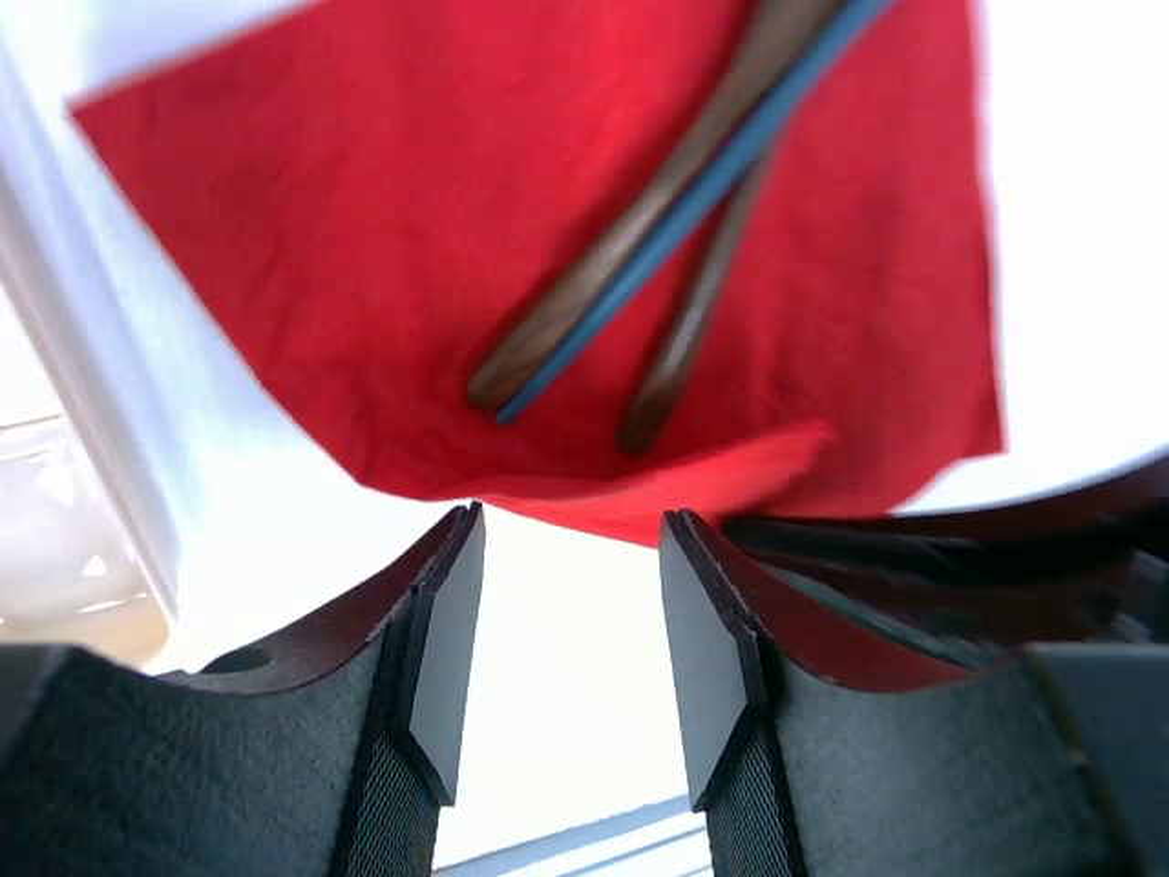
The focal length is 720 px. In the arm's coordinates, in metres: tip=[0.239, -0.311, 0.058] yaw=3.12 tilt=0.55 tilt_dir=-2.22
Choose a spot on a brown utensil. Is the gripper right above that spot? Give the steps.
Brown utensil: pixel (786, 26)
Spot straight below the gripper: (509, 438)
Gap right in the picture ≈ 0.058 m
Gap up in the picture ≈ 0.096 m
Picture right, in the arm's axes = (cos(yaw), sin(yaw)) = (cos(3.12), sin(3.12)) = (-1.000, 0.022)
Picture up, in the arm's axes = (-sin(yaw), cos(yaw)) = (-0.022, -1.000)
Move = gap right × picture right + gap up × picture up = 0.058 × (-1.000, 0.022) + 0.096 × (-0.022, -1.000) = (-0.060, -0.095) m
New position = tip + move = (0.239, -0.311) + (-0.060, -0.095) = (0.179, -0.406) m
Distance to move = √((-0.060)² + (-0.095)²) = 0.112 m
Lined up (within 0.02 m)? 0.112 ≥ 0.02, so no
